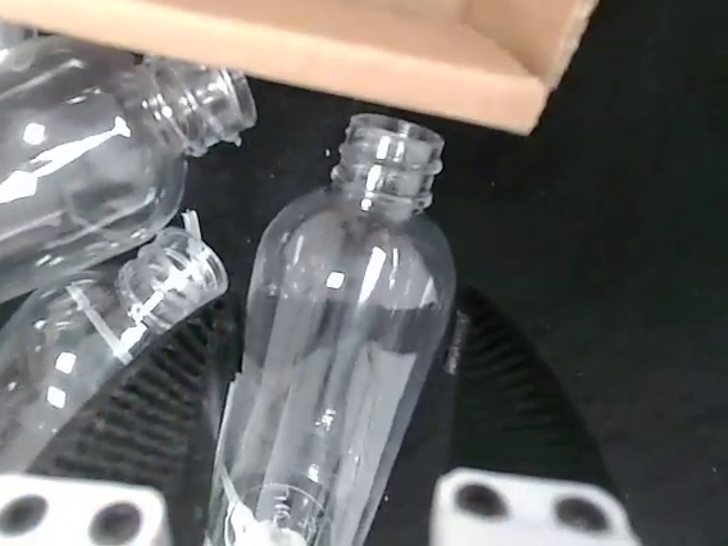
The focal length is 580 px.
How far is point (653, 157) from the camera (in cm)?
12.4
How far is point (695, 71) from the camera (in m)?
0.12
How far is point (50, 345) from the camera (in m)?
0.12
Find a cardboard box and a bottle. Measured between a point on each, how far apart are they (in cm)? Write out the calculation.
Cardboard box: at (422, 10), depth ≈ 11.2 cm
Bottle: at (49, 154), depth ≈ 11.0 cm
Offset across the image ≈ 7.6 cm
Depth offset = 11.2 - 11.0 = 0.2 cm
Straight-line distance = √(offset across the image² + depth offset²) = √(7.6² + 0.2²) = 7.6 cm
